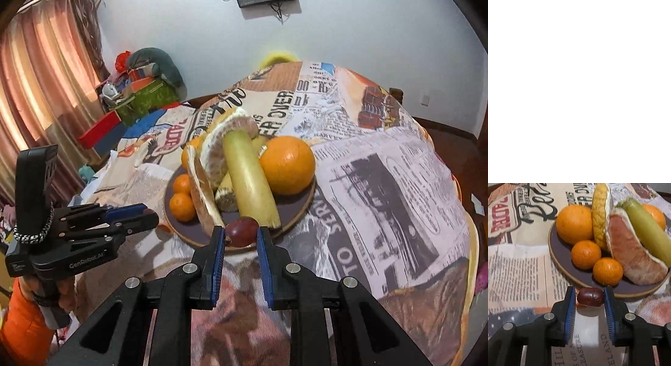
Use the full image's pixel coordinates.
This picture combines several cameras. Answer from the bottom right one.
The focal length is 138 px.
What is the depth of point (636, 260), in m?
0.151
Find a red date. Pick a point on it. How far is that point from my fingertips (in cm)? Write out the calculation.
Where the fingertips would meet: at (590, 291), depth ≈ 13.1 cm
Red date: at (591, 296), depth ≈ 11.7 cm
Forward = object depth - fingertip depth = 11.7 - 13.1 = -1.4 cm
Right of the fingertips ≈ 0.0 cm
Down from the fingertips ≈ 0.1 cm
Straight-line distance = sqrt(forward^2 + right^2 + down^2) = sqrt((-1.4)^2 + 0.0^2 + 0.1^2) = 1.4 cm
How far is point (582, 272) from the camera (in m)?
0.164
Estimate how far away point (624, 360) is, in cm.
10.5
